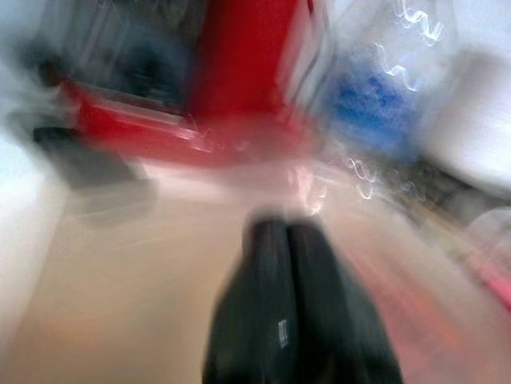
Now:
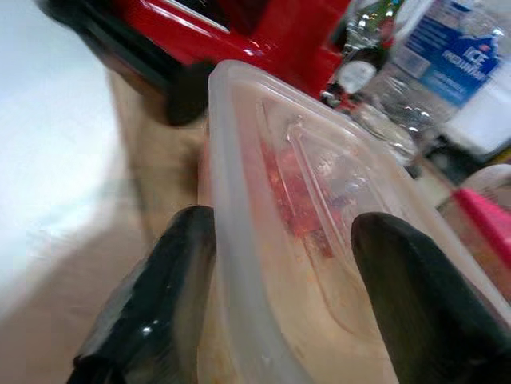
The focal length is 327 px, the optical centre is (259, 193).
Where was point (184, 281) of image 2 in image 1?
on the gripper
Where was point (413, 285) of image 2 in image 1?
on the gripper
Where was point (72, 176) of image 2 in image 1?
out of view
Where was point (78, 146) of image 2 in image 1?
out of view
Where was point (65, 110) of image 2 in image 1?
out of view
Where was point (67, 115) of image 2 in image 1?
out of view
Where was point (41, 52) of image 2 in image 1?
out of view
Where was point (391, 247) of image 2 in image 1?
on the gripper
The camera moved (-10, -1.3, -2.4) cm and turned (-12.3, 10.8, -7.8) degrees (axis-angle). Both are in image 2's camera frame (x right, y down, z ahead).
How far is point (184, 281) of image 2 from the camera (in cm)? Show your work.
Match in image 1: it moves with the camera, so can't triangulate
Depth by eye: about 6.5 cm
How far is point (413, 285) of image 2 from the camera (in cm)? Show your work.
Match in image 1: it moves with the camera, so can't triangulate
Depth by eye: about 6.8 cm
